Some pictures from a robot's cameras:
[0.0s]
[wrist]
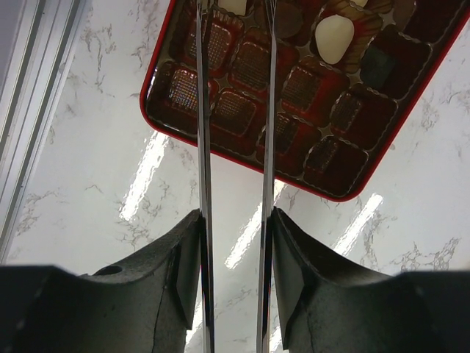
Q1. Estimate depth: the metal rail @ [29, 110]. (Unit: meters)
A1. 0.246

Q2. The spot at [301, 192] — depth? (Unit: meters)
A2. 0.291

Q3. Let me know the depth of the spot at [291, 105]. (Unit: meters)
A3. 0.252

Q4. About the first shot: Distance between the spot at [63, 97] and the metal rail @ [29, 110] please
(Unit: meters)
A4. 0.033

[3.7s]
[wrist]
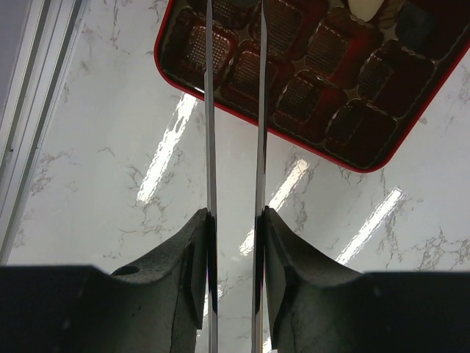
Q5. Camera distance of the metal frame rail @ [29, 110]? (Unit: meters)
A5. 0.256

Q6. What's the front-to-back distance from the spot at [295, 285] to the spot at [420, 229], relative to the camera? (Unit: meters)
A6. 0.241

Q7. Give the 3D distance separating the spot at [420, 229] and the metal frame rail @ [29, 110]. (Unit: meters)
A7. 0.401

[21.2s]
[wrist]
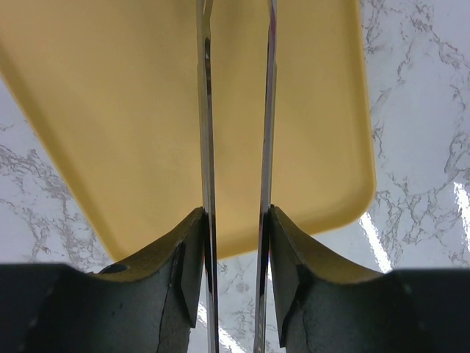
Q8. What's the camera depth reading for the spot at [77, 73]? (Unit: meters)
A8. 0.186

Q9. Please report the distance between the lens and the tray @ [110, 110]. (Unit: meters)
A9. 0.197

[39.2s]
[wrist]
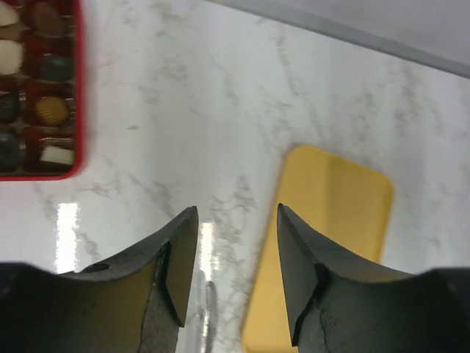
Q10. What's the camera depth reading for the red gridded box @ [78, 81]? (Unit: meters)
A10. 0.277

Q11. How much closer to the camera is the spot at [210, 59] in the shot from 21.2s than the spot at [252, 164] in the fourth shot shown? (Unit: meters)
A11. 0.206

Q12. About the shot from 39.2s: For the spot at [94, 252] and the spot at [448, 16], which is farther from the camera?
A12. spot at [448, 16]

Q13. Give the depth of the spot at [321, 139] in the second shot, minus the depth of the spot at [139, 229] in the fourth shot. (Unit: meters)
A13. -0.124

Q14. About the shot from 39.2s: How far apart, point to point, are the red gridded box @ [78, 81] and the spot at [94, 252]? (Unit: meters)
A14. 0.181

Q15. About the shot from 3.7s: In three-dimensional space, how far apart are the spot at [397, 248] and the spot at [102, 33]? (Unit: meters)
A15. 0.352

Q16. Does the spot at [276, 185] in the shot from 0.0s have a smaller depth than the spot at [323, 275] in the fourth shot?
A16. No.

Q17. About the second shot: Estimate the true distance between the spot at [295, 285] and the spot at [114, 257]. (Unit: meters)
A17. 0.300

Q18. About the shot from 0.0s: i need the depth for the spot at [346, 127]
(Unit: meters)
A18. 0.265

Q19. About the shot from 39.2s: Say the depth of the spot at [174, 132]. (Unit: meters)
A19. 0.352

